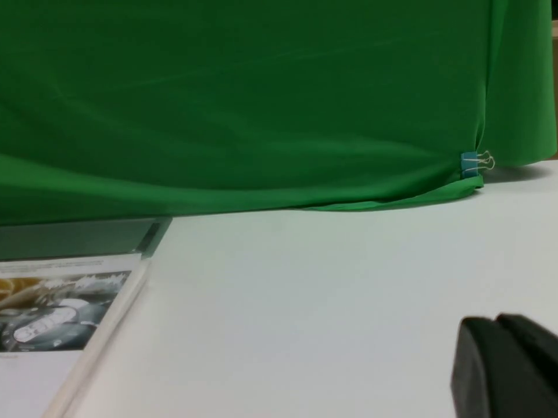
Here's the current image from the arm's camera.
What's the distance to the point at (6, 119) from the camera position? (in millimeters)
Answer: 661 mm.
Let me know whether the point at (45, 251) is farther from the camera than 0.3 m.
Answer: Yes.
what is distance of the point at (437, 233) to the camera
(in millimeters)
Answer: 580 mm.
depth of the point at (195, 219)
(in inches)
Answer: 27.0 in.
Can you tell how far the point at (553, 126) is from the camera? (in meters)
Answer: 0.659 m.
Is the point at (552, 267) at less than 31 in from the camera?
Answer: Yes.
